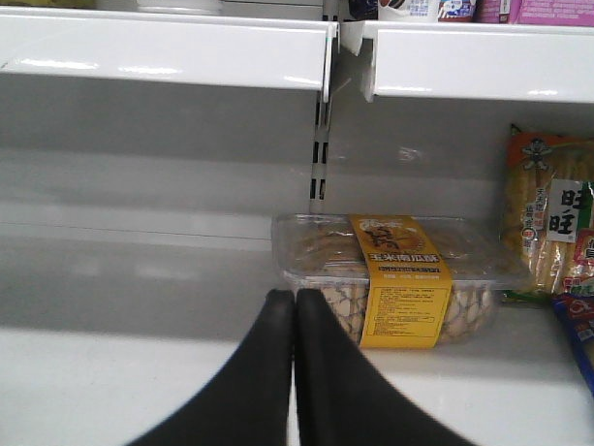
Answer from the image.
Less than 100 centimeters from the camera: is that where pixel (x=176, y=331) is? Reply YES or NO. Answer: YES
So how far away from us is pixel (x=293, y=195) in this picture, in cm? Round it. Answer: About 63 centimeters
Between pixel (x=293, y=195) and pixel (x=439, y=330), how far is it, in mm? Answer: About 263 millimeters
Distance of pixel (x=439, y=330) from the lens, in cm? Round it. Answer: About 46 centimeters
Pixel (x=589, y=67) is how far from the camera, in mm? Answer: About 204 millimeters
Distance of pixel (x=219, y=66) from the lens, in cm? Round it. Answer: About 23 centimeters
